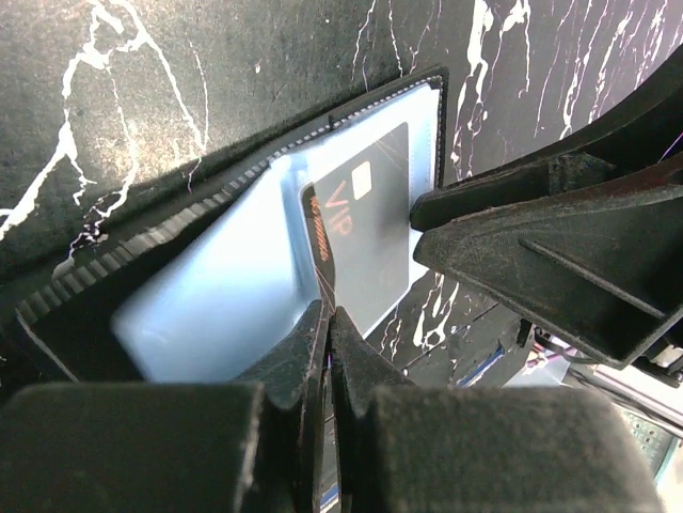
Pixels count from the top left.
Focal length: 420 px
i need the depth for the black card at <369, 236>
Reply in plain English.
The black card at <369, 236> appears at a camera distance of 16 centimeters.
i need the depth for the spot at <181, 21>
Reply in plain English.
The spot at <181, 21> appears at a camera distance of 10 centimeters.
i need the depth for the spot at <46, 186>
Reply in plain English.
The spot at <46, 186> appears at a camera distance of 9 centimeters.
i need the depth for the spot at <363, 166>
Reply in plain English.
The spot at <363, 166> appears at a camera distance of 14 centimeters.
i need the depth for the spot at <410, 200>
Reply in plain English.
The spot at <410, 200> appears at a camera distance of 17 centimeters.
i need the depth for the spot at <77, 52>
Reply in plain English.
The spot at <77, 52> appears at a camera distance of 9 centimeters.
